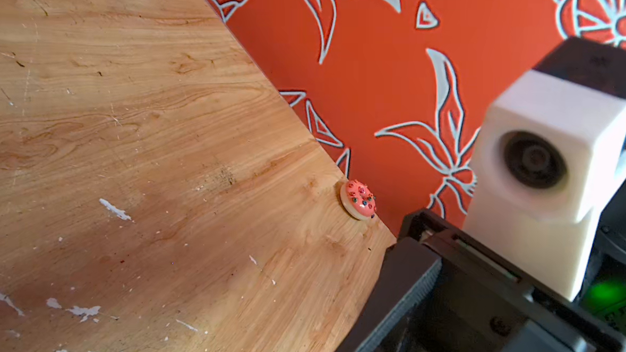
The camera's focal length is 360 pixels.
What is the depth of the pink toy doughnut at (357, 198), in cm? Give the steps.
Real size: about 6.7 cm
Edges: (346, 183), (370, 218)
Apparent size = sqrt((370 - 346)^2 + (218 - 183)^2) = 42 px
Depth = focal length * real size / apparent size = 360 * 6.7 / 42 = 57.4 cm
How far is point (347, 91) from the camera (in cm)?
67.5
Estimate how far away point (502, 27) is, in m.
0.555
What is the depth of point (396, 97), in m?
0.649
